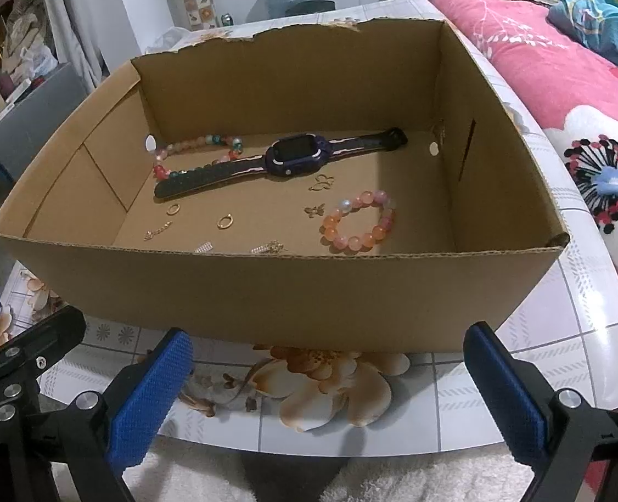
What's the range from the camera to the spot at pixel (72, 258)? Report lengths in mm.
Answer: 137 mm.
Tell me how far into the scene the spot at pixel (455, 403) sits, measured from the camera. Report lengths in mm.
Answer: 167 mm.
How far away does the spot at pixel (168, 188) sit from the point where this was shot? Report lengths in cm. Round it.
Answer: 29 cm.
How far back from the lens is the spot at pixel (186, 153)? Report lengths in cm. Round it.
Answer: 33 cm.
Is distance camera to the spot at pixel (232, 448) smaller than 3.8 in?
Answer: Nope.
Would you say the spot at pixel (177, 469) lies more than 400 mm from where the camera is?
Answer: Nope.
